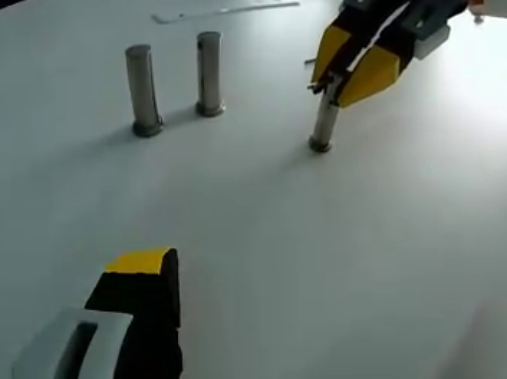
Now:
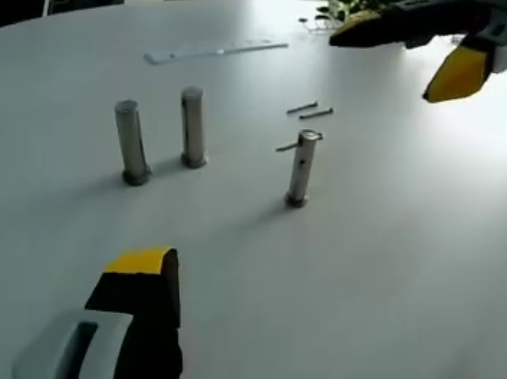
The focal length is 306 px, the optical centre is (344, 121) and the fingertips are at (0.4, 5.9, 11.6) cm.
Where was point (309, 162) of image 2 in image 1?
[336, 105]
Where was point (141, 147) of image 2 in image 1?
[153, 96]
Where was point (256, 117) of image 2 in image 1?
[272, 67]
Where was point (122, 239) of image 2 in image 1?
[132, 194]
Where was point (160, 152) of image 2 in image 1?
[172, 104]
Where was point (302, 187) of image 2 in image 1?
[328, 130]
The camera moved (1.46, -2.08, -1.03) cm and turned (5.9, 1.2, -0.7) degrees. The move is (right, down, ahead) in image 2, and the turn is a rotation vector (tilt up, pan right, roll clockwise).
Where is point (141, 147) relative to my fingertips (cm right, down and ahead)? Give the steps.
Match in image 1: (153, 96)
Lens distortion: too large to triangulate
Depth ≈ 19.7 cm
Right of the camera ≈ -15.7 cm
Down from the camera ≈ 2.0 cm
Offset = (right, down, depth) - fingertips = (-15.7, 2.0, 19.7) - (0.4, 5.9, 11.6) = (-16.1, -3.9, 8.1) cm
Between the fingers? no
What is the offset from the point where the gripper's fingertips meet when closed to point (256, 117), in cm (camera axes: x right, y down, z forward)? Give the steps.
Match in image 1: (272, 67)
Lens distortion: too large to triangulate
Depth ≈ 33.6 cm
Right of the camera ≈ -10.0 cm
Down from the camera ≈ -0.5 cm
Offset = (right, down, depth) - fingertips = (-10.0, -0.5, 33.6) - (0.4, 5.9, 11.6) = (-10.4, -6.4, 22.0) cm
Between the fingers? no
